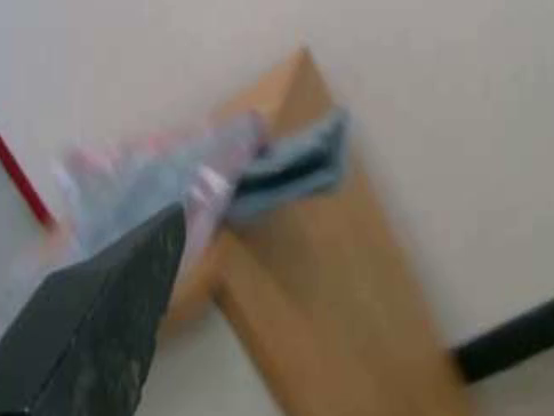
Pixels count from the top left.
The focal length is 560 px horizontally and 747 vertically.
the point at <387, 119> distance from the table at pixel <334, 284> - 9 inches
est. distance the point at <49, 132> to the point at <434, 386> - 21 inches
the table at pixel <334, 284> or the point at <387, 119> farther away - the point at <387, 119>
